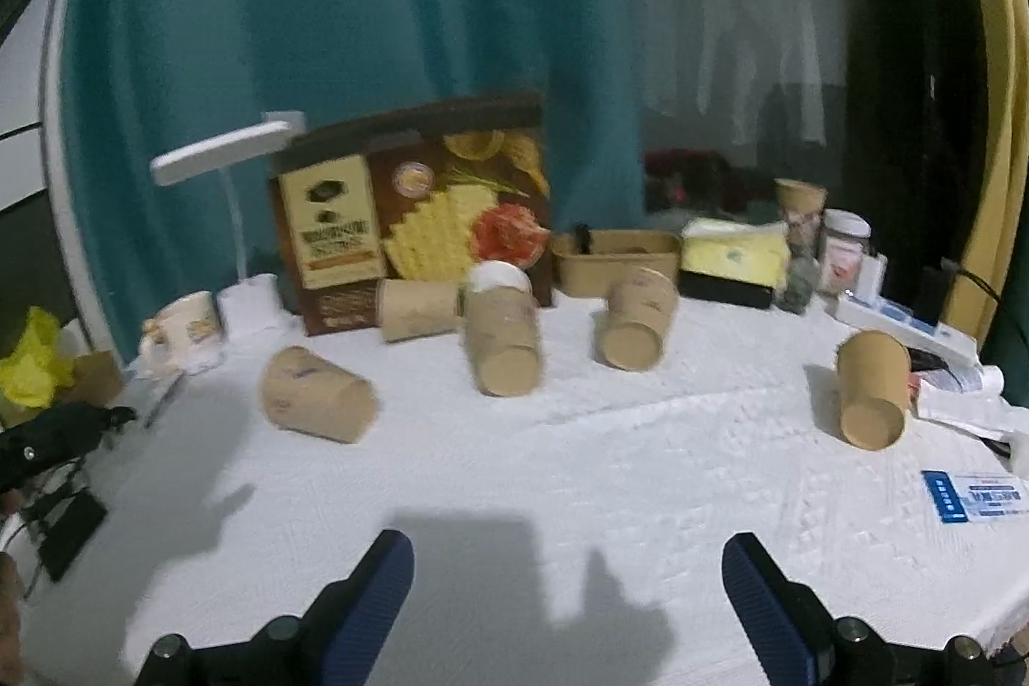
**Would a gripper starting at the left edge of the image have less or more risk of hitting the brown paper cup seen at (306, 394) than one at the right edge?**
more

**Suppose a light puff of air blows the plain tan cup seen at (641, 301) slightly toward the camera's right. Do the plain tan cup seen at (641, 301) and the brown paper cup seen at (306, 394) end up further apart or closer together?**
further apart

